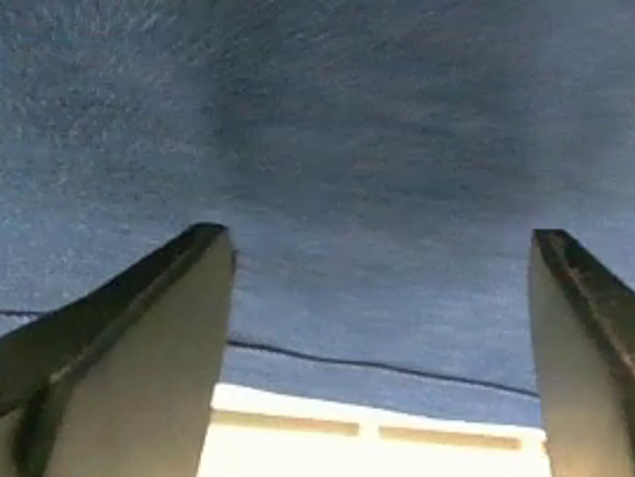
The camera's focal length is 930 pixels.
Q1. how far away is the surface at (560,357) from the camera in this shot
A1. Approx. 12.0 centimetres.

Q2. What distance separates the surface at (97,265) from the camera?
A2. Approx. 17.3 centimetres.

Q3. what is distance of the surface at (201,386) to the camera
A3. Approx. 13.9 centimetres.

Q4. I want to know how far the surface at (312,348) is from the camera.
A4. Approx. 20.2 centimetres.

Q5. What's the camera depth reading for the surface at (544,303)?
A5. Approx. 13.4 centimetres.

